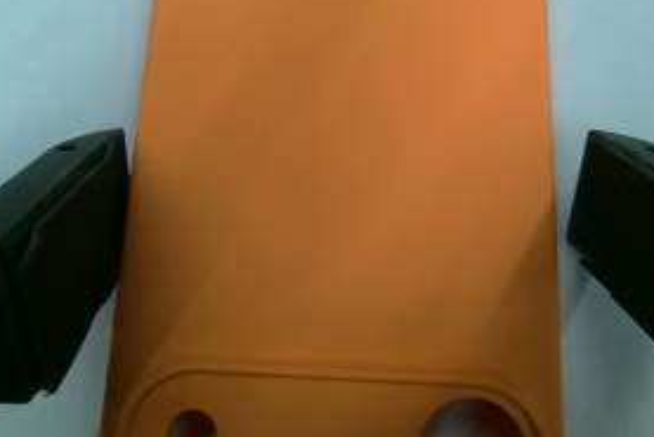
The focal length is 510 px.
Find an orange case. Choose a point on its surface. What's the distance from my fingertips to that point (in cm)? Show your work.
Where the fingertips would meet: at (367, 165), depth ≈ 11.2 cm
Orange case: at (341, 145), depth ≈ 8.7 cm
Forward = object depth − fingertip depth = 8.7 − 11.2 = -2.5 cm
Right of the fingertips ≈ -0.7 cm
Down from the fingertips ≈ -0.4 cm
Straight-line distance = √(forward² + right² + down²) = √((-2.5)² + (-0.7)² + (-0.4)²) = 2.6 cm
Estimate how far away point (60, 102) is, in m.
0.10
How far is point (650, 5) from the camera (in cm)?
11.2
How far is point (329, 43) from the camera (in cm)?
9.0
